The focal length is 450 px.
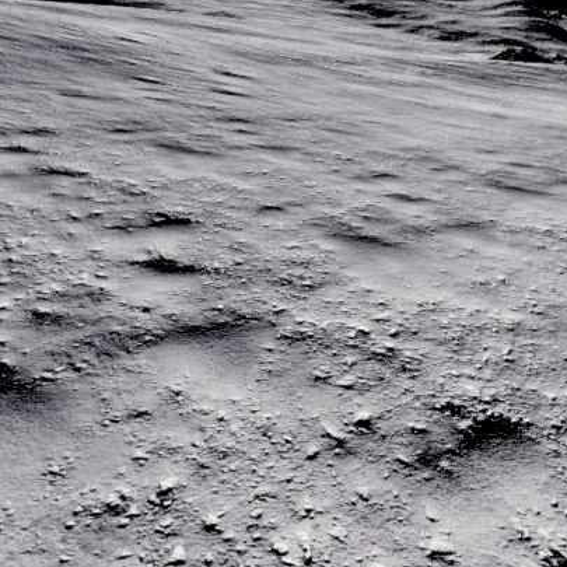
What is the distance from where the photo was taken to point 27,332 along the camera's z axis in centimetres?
355

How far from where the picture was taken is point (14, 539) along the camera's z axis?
2.16 meters

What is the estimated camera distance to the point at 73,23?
20.4 meters

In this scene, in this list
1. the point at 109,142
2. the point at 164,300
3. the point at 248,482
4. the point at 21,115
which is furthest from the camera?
the point at 21,115

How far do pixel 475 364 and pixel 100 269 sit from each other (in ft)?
11.6

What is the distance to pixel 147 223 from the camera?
542 centimetres

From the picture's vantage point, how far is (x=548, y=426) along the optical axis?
116 inches

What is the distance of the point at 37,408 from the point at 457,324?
3.40 meters

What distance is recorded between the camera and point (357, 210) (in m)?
6.39

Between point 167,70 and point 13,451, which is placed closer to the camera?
point 13,451

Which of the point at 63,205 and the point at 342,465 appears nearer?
the point at 342,465

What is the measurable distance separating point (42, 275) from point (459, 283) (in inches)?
162

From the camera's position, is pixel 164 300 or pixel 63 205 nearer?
pixel 164 300

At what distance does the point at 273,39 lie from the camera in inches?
2254

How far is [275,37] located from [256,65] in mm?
48729

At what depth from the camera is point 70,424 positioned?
2.81 meters

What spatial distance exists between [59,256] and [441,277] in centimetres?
391

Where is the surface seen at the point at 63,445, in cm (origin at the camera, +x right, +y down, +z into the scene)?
(-130, 98, 266)

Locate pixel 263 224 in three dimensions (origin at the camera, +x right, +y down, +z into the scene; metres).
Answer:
(-0.22, -0.70, 5.69)

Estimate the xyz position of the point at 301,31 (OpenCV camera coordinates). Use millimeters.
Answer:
(3289, -40144, 77286)

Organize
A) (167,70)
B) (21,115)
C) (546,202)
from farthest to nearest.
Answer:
(167,70) > (21,115) > (546,202)

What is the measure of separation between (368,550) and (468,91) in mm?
22471

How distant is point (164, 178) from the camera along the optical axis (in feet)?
22.1
